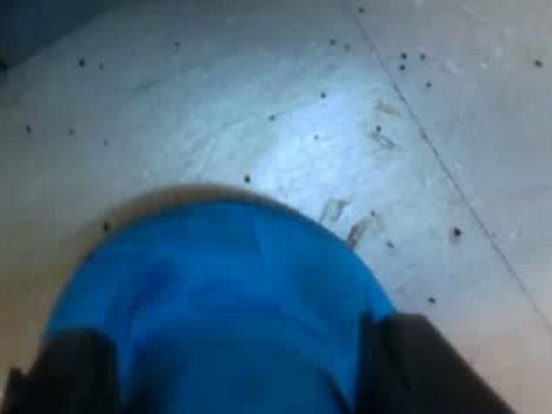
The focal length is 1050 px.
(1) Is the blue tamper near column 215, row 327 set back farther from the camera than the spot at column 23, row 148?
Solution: no
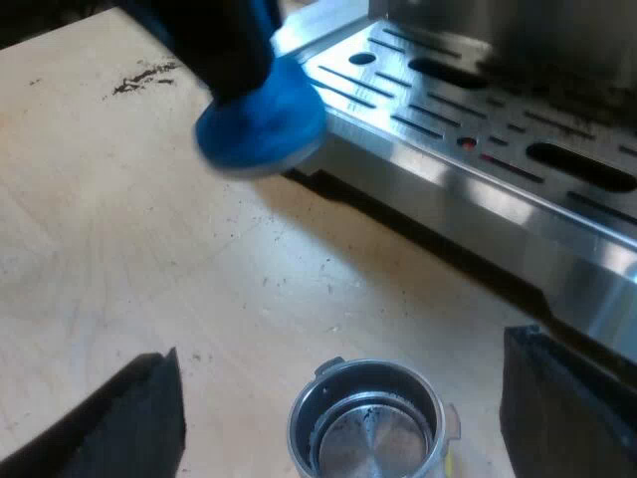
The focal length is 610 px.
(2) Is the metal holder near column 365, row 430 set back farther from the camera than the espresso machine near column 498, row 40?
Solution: no
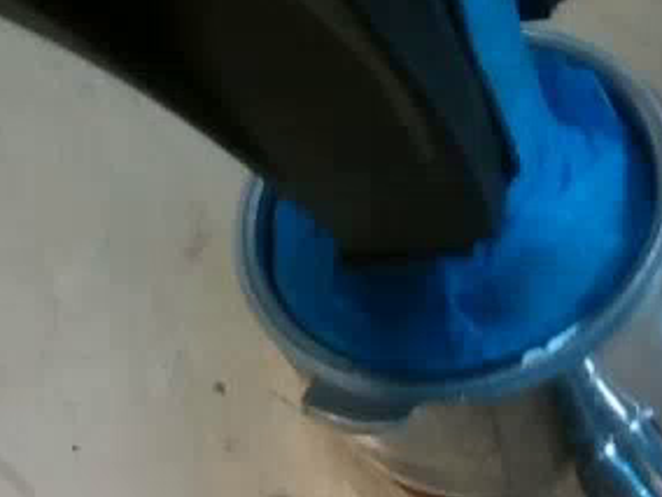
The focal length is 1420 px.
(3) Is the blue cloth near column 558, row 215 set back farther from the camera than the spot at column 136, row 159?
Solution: no
